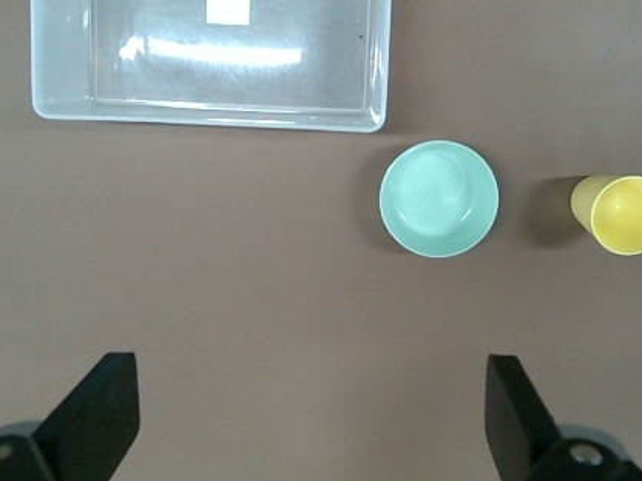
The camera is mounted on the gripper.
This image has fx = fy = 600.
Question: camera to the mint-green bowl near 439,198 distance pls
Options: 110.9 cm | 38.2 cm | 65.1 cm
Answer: 65.1 cm

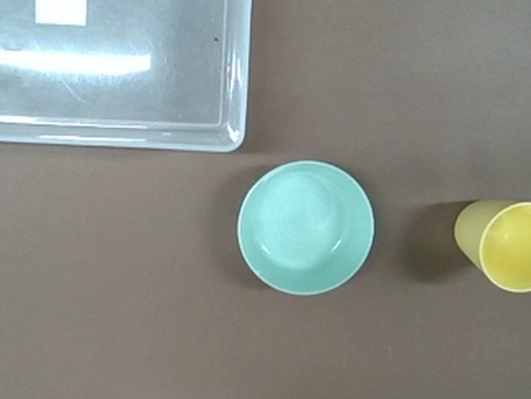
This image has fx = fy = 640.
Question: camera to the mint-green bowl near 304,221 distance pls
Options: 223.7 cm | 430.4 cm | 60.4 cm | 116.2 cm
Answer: 60.4 cm

